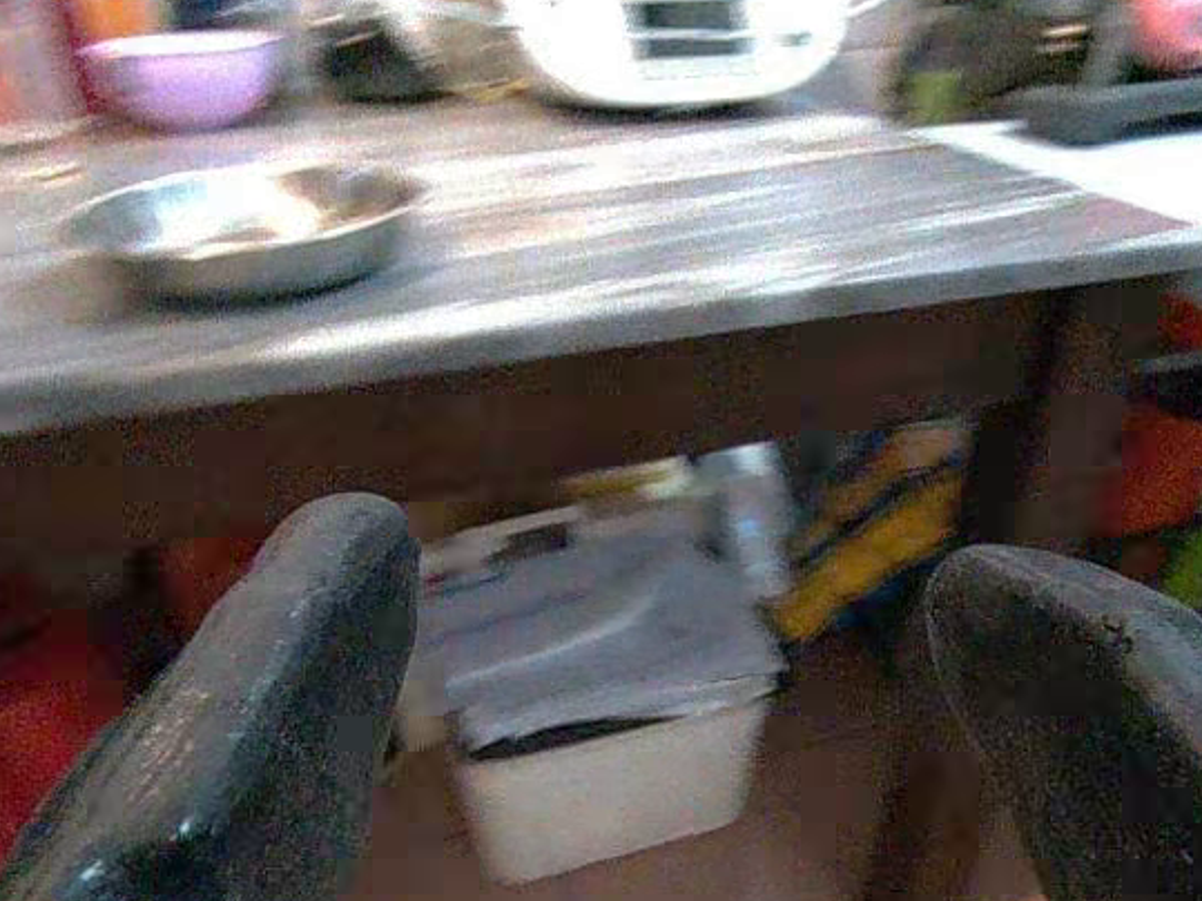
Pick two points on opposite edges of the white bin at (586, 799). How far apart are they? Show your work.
True size ≈ 29.7 cm
Endpoints: (472, 820), (750, 771)
Size in pixels = √((750 - 472)² + (820 - 771)²) = 282 px
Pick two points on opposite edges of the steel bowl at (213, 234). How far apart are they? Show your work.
True size ≈ 14.6 cm
Endpoints: (84, 243), (402, 221)
Size in pixels = √((402 - 84)² + (243 - 221)²) = 319 px
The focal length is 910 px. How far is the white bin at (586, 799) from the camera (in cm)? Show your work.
Distance from the camera = focal length × true size / size in pixels = 910 × 29.7 / 282 = 95.8 cm
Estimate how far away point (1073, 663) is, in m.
0.079
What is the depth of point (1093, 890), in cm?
7.6
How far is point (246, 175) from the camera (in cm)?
47.6
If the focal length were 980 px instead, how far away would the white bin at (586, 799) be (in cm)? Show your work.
Distance from the camera = focal length × true size / size in pixels = 980 × 29.7 / 282 = 103.2 cm
